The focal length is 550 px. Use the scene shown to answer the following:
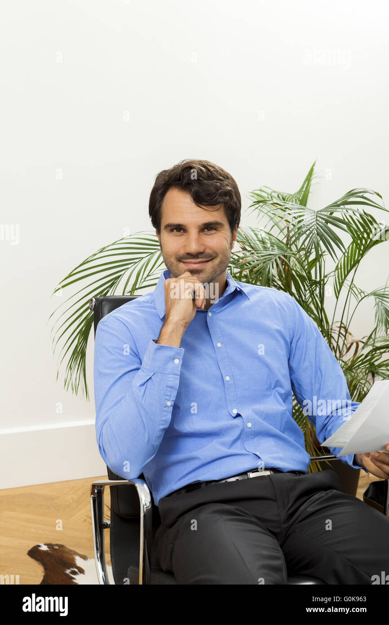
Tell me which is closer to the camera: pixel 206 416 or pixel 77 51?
pixel 206 416

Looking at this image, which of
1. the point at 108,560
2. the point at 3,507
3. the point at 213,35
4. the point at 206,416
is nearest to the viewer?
the point at 206,416

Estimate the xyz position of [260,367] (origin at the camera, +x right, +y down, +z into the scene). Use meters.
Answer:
(0.18, 0.15, 1.47)

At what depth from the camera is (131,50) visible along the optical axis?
3.24m

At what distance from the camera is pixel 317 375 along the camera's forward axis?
1555mm

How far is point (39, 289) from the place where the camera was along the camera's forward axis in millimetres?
3160

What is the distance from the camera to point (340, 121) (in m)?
3.66

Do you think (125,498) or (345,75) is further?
(345,75)

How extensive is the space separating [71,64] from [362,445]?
2.79 m

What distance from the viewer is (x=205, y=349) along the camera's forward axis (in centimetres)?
146

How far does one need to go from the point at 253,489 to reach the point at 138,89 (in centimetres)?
267

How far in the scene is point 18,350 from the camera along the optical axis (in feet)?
10.2

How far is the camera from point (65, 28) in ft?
10.2

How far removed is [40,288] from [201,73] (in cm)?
163

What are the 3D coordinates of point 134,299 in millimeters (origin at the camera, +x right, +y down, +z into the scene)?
(-171, -37, 1594)

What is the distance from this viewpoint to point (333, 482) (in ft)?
4.58

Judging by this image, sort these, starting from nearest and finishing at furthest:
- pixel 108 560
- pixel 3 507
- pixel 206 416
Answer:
1. pixel 206 416
2. pixel 108 560
3. pixel 3 507

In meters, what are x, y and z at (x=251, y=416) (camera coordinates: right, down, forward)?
(0.14, 0.26, 1.39)

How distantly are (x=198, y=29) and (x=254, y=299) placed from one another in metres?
2.42

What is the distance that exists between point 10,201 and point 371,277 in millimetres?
2372

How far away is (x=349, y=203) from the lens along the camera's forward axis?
2154 mm

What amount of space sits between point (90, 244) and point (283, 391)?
2047mm
